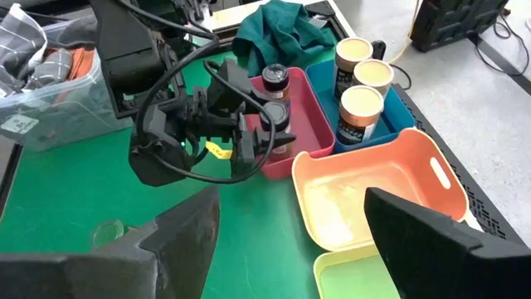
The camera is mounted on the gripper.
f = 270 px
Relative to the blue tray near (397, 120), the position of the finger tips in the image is lower.
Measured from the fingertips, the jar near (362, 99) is 31.8 cm away.
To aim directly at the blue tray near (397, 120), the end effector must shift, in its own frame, down.
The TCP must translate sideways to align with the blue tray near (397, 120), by 20.3 cm right.
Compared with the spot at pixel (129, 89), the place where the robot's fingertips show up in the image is lower.
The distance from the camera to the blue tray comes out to 45.1 cm.
